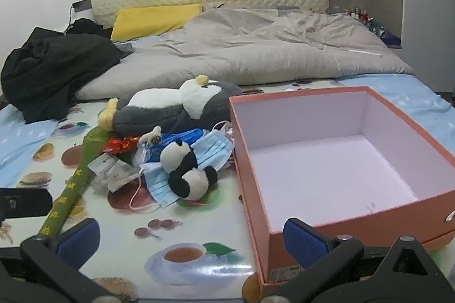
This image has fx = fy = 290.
1. Check this for me: is the little panda plush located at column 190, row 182 wider than 0.03 m? Yes or no?
yes
2. Relative to the little panda plush, tell me if the box located at column 336, row 159 is right or left in the image.
right
